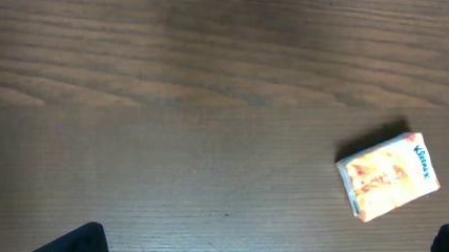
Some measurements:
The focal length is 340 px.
[request] How wide is the snack wrapper at pixel (387,173), for grasping purposes?
[reply] 5.4 cm, roughly.
[request] wondering how long the snack wrapper at pixel (387,173) is
[reply] Probably 7.6 cm.
